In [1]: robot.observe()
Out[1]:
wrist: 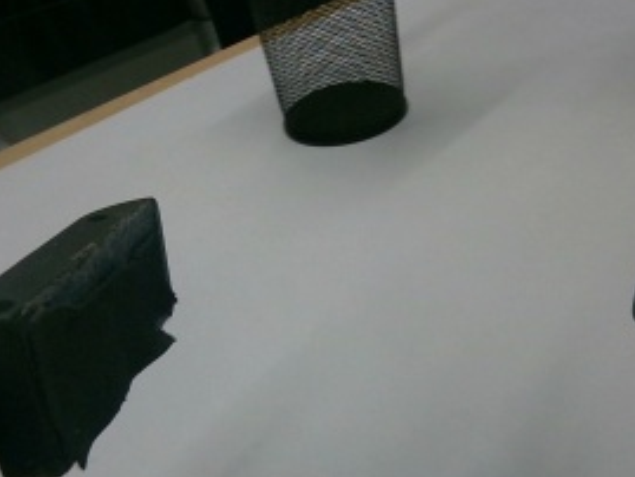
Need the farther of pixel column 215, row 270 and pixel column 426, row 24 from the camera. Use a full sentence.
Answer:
Comparing pixel column 426, row 24 and pixel column 215, row 270, the more distant object is pixel column 426, row 24.
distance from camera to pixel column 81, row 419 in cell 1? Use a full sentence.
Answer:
From where the picture was taken, pixel column 81, row 419 in cell 1 is about 7.2 centimetres away.
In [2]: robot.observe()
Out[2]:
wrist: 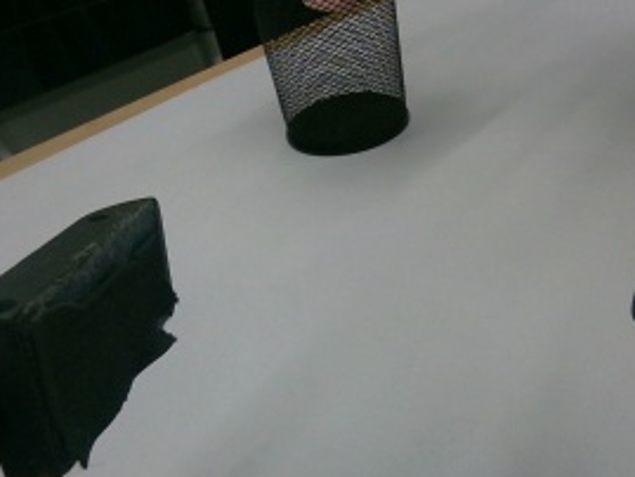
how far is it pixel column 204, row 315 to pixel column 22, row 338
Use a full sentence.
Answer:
The estimated distance from pixel column 22, row 338 to pixel column 204, row 315 is 16.2 centimetres.
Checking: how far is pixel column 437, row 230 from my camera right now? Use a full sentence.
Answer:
From where the picture was taken, pixel column 437, row 230 is about 23.9 centimetres away.
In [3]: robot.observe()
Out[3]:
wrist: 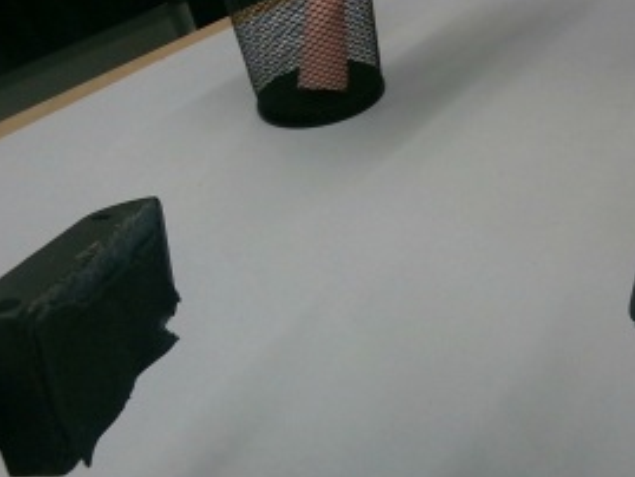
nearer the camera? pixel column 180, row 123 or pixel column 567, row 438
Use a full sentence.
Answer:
For pixel column 180, row 123 versus pixel column 567, row 438, closer to the camera is pixel column 567, row 438.
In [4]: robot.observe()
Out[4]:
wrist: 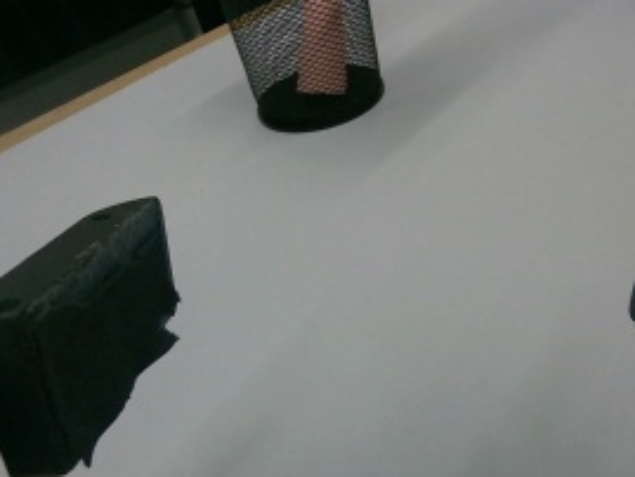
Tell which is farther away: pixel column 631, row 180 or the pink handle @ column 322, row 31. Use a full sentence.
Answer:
Between the pink handle @ column 322, row 31 and pixel column 631, row 180, the one that lies farther from the camera is the pink handle @ column 322, row 31.
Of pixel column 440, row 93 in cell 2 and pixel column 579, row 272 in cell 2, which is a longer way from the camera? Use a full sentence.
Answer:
When pixel column 440, row 93 in cell 2 and pixel column 579, row 272 in cell 2 are compared by camera distance, the farther is pixel column 440, row 93 in cell 2.
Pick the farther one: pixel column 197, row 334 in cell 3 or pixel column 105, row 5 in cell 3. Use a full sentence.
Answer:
From the camera's viewpoint, the farther of pixel column 197, row 334 in cell 3 and pixel column 105, row 5 in cell 3 is pixel column 105, row 5 in cell 3.
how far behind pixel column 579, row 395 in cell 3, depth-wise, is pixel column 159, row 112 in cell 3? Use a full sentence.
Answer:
The difference in camera distance, pixel column 159, row 112 in cell 3 minus pixel column 579, row 395 in cell 3, is 23.0 centimetres.
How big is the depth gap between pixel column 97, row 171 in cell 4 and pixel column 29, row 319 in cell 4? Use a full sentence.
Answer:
How much farther pixel column 97, row 171 in cell 4 is than pixel column 29, row 319 in cell 4 from the camera: 26.8 centimetres.
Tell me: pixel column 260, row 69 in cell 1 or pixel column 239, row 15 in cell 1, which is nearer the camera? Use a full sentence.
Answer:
Comparing pixel column 260, row 69 in cell 1 and pixel column 239, row 15 in cell 1, the smaller distance from the camera belongs to pixel column 260, row 69 in cell 1.
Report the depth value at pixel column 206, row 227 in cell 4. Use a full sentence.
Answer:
The distance between the camera and pixel column 206, row 227 in cell 4 comes out to 25.7 centimetres.
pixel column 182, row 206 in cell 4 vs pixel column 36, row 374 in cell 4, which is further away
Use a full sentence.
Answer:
In terms of distance to the camera, between pixel column 182, row 206 in cell 4 and pixel column 36, row 374 in cell 4 the larger belongs to pixel column 182, row 206 in cell 4.
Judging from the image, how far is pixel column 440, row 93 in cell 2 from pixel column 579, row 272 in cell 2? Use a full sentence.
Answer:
From pixel column 440, row 93 in cell 2 to pixel column 579, row 272 in cell 2 it is 20.4 centimetres.
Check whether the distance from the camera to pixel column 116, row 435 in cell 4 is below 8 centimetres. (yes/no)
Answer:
no
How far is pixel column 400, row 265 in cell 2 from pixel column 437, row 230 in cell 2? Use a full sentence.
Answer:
distance from pixel column 400, row 265 in cell 2 to pixel column 437, row 230 in cell 2 is roughly 3.0 centimetres
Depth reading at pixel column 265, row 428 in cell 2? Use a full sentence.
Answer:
The camera sees pixel column 265, row 428 in cell 2 at a depth of 17.3 centimetres.
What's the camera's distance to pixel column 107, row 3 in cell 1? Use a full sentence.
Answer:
Pixel column 107, row 3 in cell 1 has a depth from the camera of 166.5 centimetres.
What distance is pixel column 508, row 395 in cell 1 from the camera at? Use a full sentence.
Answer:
The z-distance from the camera to pixel column 508, row 395 in cell 1 is 15.7 centimetres.
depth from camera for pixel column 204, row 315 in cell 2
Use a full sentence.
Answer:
The distance between the lens and pixel column 204, row 315 in cell 2 is 22.6 centimetres.
